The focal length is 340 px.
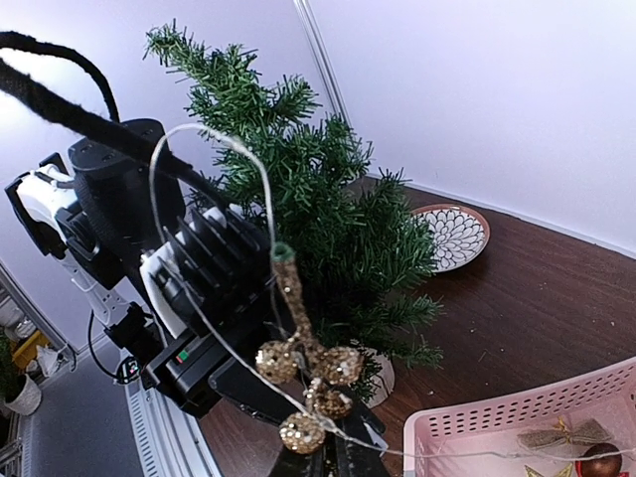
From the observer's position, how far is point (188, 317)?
93mm

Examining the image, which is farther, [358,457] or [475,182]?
[475,182]

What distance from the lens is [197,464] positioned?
39.8cm

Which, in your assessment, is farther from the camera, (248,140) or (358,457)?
(248,140)

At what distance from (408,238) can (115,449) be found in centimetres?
60.6

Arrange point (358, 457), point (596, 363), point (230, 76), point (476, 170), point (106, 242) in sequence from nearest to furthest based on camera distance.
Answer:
point (358, 457)
point (106, 242)
point (230, 76)
point (596, 363)
point (476, 170)

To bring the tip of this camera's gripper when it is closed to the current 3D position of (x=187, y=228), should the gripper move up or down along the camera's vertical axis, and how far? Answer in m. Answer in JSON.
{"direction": "up", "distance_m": 0.057}

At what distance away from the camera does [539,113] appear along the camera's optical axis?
48.8 centimetres

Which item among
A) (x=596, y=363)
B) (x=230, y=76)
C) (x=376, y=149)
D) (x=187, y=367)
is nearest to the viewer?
(x=187, y=367)

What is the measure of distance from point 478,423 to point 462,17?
647mm

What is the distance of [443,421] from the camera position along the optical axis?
0.308m

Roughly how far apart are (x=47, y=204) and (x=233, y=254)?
0.961 feet

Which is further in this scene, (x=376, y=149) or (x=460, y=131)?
(x=376, y=149)

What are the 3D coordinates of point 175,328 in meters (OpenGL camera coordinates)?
(-0.071, -0.044, -0.148)

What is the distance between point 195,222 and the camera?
92mm

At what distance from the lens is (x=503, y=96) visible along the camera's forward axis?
53.0cm

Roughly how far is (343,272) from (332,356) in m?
0.251

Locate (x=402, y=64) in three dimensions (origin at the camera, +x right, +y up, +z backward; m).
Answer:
(0.182, 0.390, -0.683)

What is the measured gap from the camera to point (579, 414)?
0.924ft

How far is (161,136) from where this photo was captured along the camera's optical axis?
0.158 metres

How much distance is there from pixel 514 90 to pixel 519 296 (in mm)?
363

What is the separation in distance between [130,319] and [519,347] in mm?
659

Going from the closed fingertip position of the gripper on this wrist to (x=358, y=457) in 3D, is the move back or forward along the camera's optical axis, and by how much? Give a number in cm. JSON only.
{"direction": "back", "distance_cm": 2.9}

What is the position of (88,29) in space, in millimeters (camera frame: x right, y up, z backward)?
(-522, 462, -526)

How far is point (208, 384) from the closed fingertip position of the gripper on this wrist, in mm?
74

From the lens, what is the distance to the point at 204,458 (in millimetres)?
406

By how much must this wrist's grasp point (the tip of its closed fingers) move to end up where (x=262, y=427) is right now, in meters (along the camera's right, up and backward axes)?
(-0.089, -0.225, -0.341)
